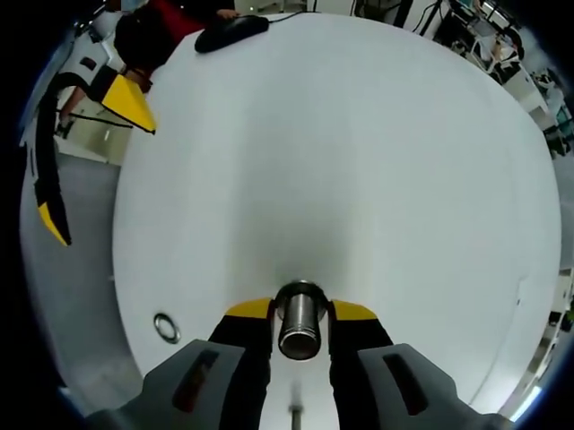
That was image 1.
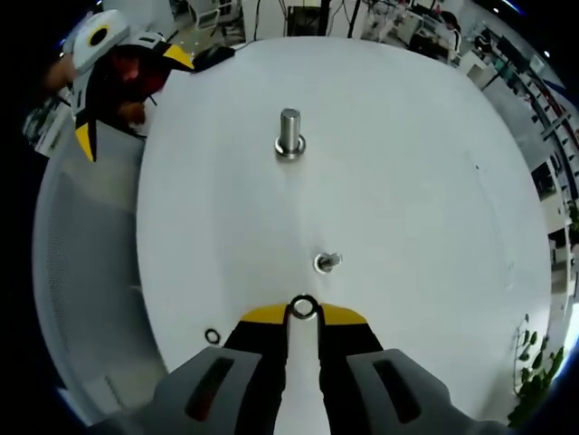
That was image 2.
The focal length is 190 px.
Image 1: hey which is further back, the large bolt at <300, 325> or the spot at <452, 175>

The spot at <452, 175>

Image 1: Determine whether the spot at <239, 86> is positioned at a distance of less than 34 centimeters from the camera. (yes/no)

Yes

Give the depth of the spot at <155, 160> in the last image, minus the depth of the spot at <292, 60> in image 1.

6.4 centimeters

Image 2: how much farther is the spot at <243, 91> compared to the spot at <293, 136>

Approx. 7.4 centimeters

